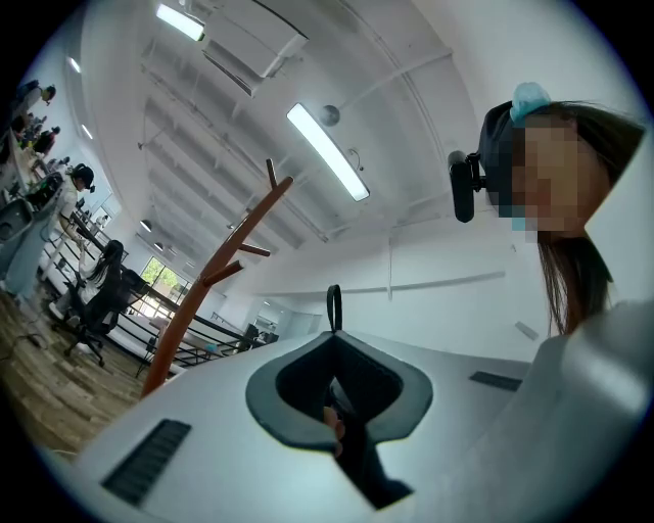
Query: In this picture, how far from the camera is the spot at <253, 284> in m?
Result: About 4.05 meters
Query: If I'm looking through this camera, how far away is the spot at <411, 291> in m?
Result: About 1.59 meters
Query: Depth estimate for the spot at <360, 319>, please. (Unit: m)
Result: About 1.79 meters
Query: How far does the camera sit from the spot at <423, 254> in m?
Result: About 1.71 meters
